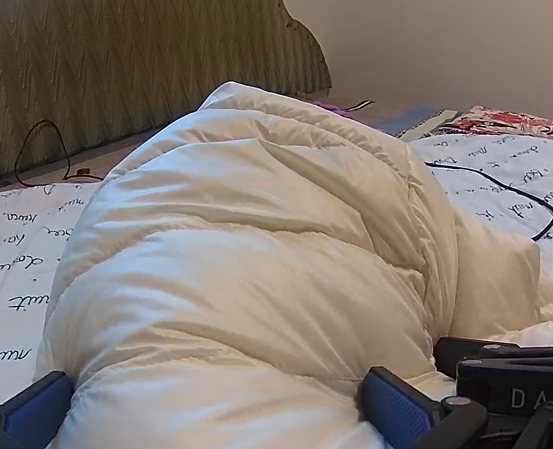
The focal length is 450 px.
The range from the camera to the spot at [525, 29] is 159cm.
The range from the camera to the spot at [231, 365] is 12cm.
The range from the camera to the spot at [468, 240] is 21cm.
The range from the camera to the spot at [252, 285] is 14cm.
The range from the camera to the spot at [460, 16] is 173cm.
